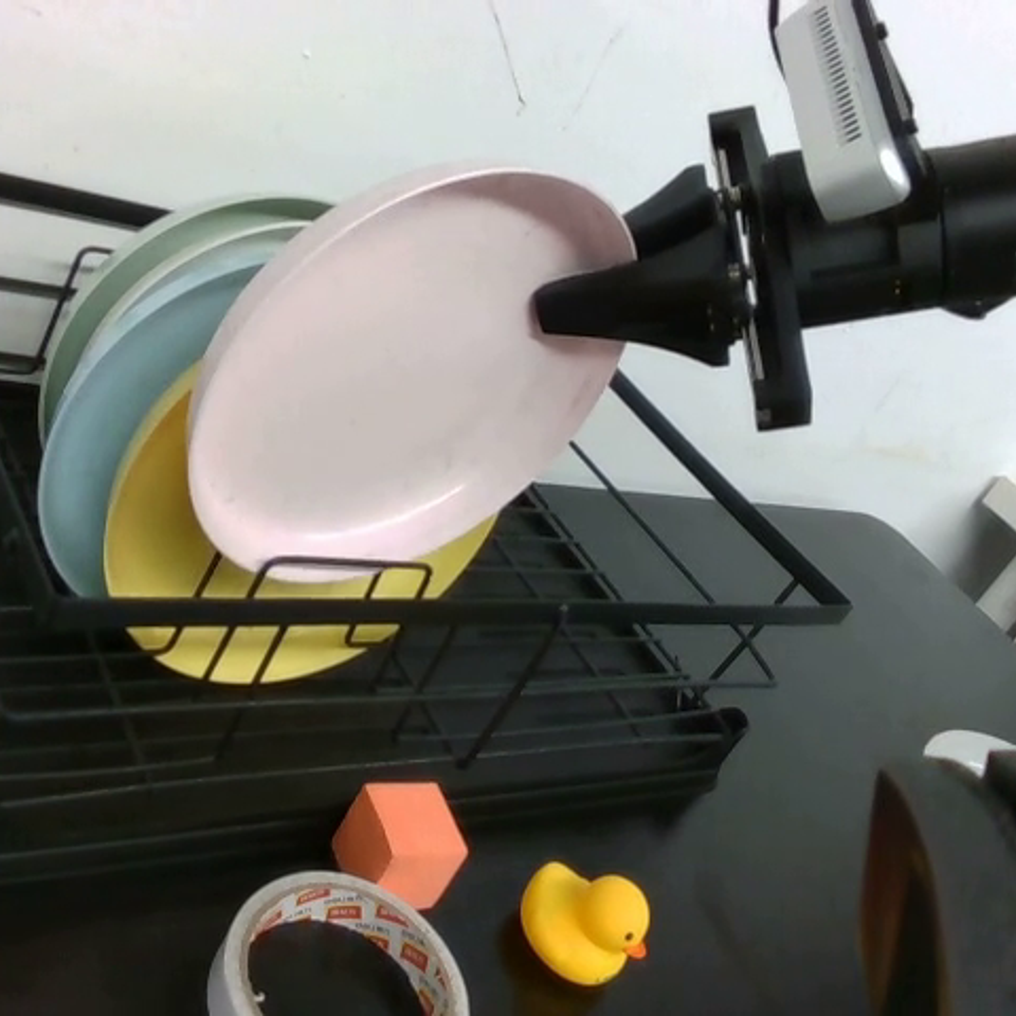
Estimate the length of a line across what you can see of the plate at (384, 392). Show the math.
True span ≈ 19.1 cm
Edges: (222, 550), (582, 189)
Apparent span = √((582 − 222)² + (550 − 189)²) = 510 px
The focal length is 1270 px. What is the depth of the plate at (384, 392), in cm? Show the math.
Distance = focal length × true span / apparent span = 1270 × 19.1 / 510 = 47.6 cm
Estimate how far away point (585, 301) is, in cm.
48.8
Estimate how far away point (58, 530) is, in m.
0.503
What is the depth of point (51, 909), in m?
0.465
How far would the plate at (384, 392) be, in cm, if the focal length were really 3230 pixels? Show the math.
Distance = focal length × true span / apparent span = 3230 × 19.1 / 510 = 121.0 cm
